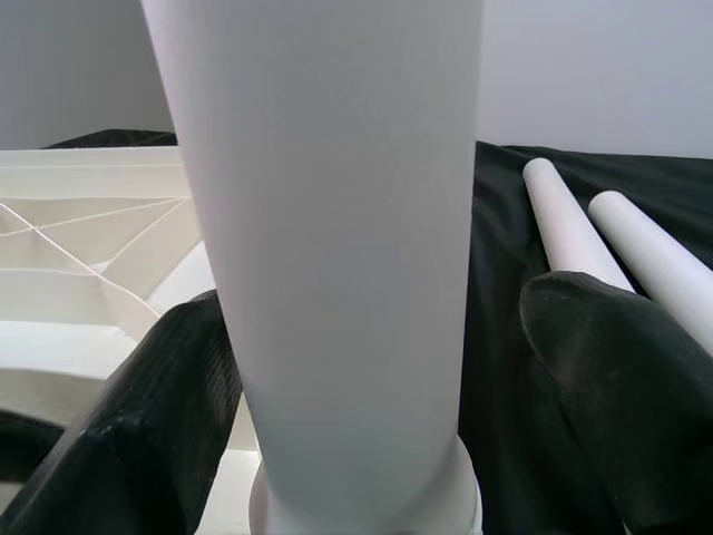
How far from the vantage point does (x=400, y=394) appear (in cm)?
6.6

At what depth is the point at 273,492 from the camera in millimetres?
83

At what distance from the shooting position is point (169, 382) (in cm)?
6.3

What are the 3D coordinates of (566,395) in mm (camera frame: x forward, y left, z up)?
(83, -39, -25)

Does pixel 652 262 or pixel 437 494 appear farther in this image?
pixel 652 262

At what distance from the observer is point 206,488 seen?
6.9cm

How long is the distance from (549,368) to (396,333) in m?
0.046

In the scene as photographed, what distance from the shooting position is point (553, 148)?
0.532m

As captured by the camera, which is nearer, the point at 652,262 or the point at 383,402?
the point at 383,402

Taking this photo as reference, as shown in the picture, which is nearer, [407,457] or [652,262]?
[407,457]

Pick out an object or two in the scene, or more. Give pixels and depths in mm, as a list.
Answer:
- white table leg [333,224]: 55 mm

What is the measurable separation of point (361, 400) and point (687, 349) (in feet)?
0.153

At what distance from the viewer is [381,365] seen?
0.063 meters

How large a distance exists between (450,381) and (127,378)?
0.048 metres

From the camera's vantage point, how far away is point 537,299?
95 millimetres

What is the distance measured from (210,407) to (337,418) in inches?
0.82

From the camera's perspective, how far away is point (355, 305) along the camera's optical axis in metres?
0.059

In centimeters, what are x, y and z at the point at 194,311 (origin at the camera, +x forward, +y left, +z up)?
(7.5, 2.7, -0.8)
